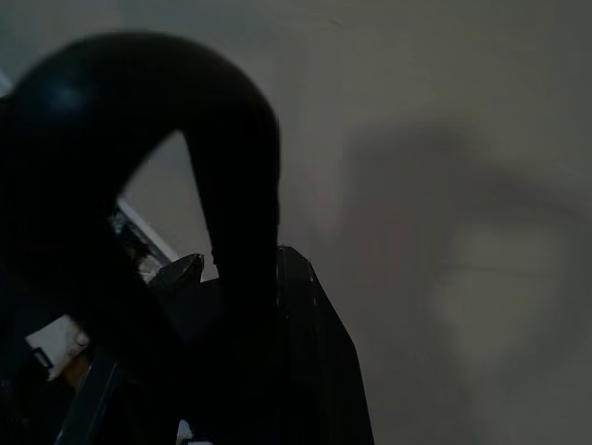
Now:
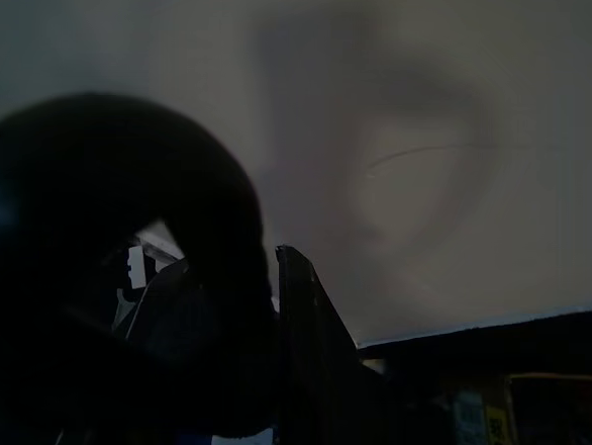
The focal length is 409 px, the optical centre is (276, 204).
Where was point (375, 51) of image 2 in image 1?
[442, 123]
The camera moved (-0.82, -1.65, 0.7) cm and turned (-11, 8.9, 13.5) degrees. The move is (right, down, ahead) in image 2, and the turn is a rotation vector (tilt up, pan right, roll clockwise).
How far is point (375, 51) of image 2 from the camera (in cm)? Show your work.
Same point in image 1: (442, 123)
Lens distortion: small
Without the rotation = (442, 123) rotated by (11, -8.9, -13.5) degrees = (348, 13)
Parallax in y = 13 - 51 = -38 px
Pixels from centre = 13 - 204 = -191 px
Depth = (focal length × move down - pixels from centre × move ahead) / parallax = (409 × (-1.65) - (-191) × 0.7) / (-38) = (-674.85 - (-133.7)) / (-38) = -541.15 / (-38) = 14.2 cm
